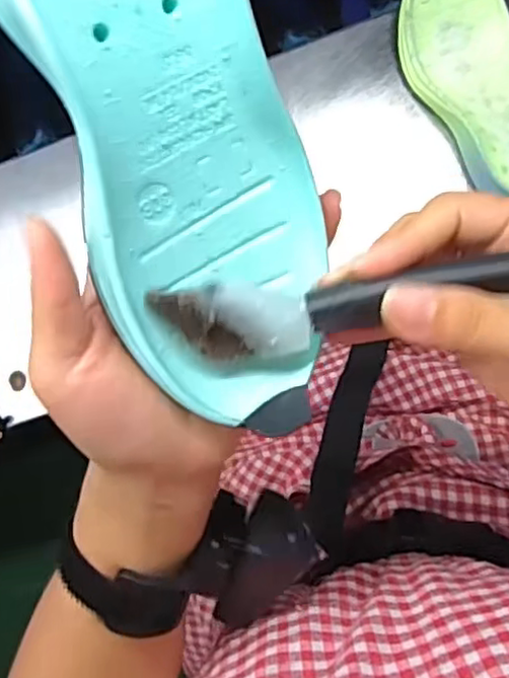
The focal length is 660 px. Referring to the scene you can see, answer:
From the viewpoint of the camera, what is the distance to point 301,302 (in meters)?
0.223

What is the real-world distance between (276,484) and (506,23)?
0.411 metres

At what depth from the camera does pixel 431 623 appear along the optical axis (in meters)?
0.293

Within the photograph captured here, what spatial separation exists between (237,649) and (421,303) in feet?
0.647

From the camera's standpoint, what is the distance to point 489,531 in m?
0.413

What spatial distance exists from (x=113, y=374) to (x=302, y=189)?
94 mm

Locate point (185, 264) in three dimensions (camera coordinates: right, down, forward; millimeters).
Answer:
(-25, -27, 229)

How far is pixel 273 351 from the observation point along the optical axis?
0.238 m

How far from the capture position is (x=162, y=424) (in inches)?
9.25

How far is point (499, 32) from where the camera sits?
52.0 cm

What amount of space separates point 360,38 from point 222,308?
43.7 cm

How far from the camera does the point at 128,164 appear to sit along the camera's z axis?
20.6 centimetres

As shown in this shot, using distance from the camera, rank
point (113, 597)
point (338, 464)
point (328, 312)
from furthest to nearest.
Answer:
point (338, 464)
point (113, 597)
point (328, 312)

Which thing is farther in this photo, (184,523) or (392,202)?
(392,202)

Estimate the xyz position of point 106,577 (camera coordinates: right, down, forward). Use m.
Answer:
(-0.059, 0.093, 0.274)

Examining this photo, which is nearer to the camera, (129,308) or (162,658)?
(129,308)

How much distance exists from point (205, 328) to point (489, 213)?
0.102 metres

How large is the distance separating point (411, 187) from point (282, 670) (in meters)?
0.421

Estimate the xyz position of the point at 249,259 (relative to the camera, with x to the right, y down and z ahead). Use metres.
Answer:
(-0.002, -0.030, 0.240)

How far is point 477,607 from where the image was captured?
0.294 m

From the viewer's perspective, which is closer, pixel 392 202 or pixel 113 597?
pixel 113 597

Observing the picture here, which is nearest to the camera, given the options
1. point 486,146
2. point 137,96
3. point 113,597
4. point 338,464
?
point 137,96

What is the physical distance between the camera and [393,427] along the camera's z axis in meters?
0.528
